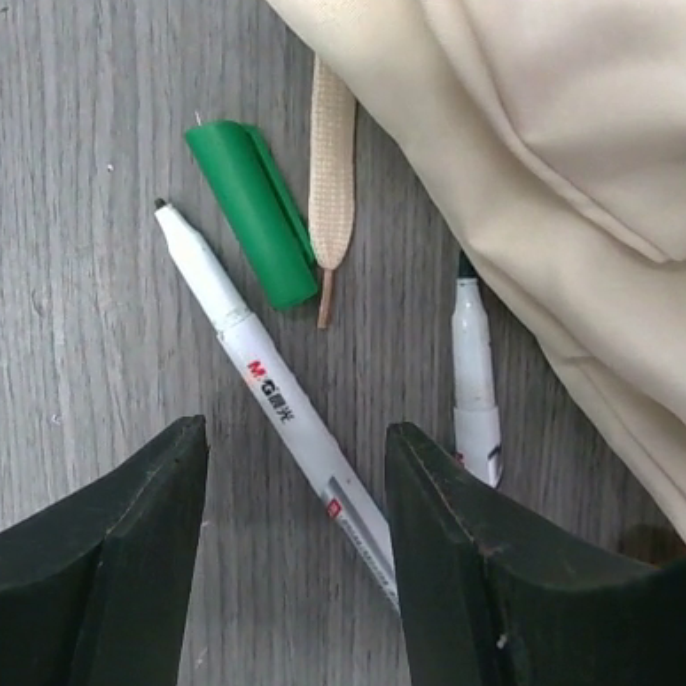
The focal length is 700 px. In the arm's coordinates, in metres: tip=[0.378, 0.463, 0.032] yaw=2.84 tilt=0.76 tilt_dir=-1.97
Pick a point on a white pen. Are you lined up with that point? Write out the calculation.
White pen: at (240, 332)
Going straight down, the gripper lands at: (292, 429)
Offset right in the picture: about -0.011 m
Offset up in the picture: about 0.022 m
Picture right, in the arm's axes = (cos(yaw), sin(yaw)) = (cos(2.84), sin(2.84)) = (-0.955, 0.297)
Picture up, in the arm's axes = (-sin(yaw), cos(yaw)) = (-0.297, -0.955)
Move = offset right * picture right + offset up * picture up = -0.011 * (-0.955, 0.297) + 0.022 * (-0.297, -0.955) = (0.004, -0.024) m
Target = tip + move = (0.378, 0.463) + (0.004, -0.024) = (0.382, 0.439) m
Length of the move = sqrt(0.004^2 + (-0.024)^2) = 0.024 m
Lined up (within 0.02 m)? 0.024 >= 0.02, so no
